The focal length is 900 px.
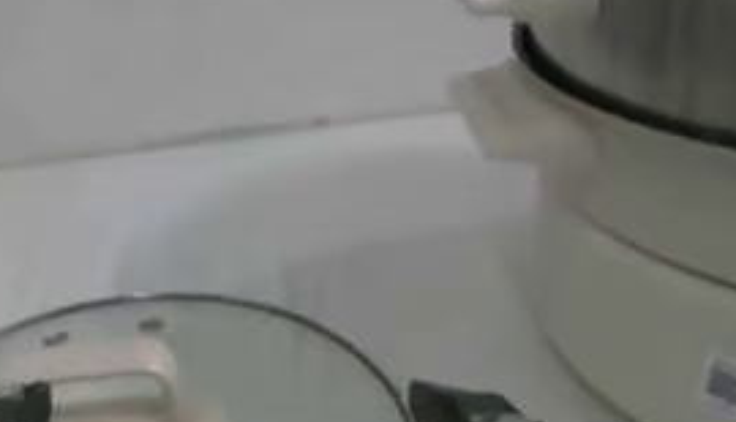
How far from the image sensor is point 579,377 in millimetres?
449

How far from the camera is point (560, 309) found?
432 millimetres

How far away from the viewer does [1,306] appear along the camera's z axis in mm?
517

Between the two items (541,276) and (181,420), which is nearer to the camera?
(181,420)

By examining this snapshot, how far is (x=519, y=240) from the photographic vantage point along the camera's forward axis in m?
0.559

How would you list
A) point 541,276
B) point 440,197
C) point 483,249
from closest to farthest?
point 541,276 → point 483,249 → point 440,197

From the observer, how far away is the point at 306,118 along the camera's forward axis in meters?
0.723

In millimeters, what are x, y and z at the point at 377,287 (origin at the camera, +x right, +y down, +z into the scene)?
(3, 43, 521)

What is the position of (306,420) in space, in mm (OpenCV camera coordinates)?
(-30, 97, 421)

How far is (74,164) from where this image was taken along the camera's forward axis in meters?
0.692

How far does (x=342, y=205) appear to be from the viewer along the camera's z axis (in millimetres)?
608

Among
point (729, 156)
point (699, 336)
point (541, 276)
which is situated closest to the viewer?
point (729, 156)

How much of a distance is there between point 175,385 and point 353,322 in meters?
0.148

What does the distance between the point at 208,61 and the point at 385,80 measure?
0.459 feet

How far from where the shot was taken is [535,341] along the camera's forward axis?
474 mm

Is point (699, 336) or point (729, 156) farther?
point (699, 336)

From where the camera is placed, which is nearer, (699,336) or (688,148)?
(688,148)

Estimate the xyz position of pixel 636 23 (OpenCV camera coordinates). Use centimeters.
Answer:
(8.8, -6.4, 32.6)

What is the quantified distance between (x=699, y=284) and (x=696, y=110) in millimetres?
69

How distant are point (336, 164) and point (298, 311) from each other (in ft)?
0.603

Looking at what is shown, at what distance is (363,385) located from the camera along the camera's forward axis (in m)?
0.441

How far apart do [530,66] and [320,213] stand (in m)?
0.239

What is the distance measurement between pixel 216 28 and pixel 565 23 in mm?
378
